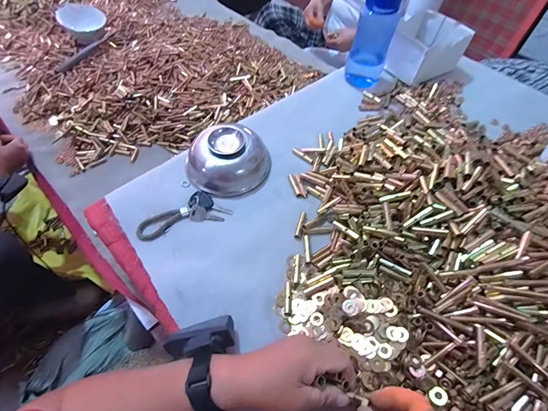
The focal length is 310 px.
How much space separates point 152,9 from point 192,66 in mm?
553

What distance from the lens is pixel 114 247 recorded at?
1.461 feet

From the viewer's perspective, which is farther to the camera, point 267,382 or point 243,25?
point 243,25

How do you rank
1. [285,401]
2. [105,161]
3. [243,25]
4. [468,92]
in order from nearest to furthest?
1. [285,401]
2. [468,92]
3. [105,161]
4. [243,25]

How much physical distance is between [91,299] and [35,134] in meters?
0.515

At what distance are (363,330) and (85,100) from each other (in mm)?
956

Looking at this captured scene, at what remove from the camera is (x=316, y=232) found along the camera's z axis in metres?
0.459

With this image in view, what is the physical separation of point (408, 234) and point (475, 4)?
142.3 cm

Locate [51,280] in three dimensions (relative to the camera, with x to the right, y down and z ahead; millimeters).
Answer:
(-589, 199, 806)

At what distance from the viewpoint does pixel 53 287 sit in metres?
0.826

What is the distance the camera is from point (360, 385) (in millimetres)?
351

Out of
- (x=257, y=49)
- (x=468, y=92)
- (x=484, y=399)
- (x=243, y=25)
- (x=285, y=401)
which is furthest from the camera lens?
(x=243, y=25)

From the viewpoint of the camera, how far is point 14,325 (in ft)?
2.772

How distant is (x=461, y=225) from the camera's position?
0.415 metres

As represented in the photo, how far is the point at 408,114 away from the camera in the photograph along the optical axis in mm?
608

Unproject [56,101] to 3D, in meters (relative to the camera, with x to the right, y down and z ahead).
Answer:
(-0.630, -0.302, 0.882)

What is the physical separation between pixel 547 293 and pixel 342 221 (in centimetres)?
25.0

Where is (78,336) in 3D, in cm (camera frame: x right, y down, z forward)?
(-54.8, 36.8, 85.6)

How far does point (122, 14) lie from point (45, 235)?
2.820 feet

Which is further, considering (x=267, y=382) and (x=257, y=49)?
(x=257, y=49)

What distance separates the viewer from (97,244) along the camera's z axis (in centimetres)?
66.4

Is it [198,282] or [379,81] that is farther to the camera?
[379,81]

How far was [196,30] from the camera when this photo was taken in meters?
1.081
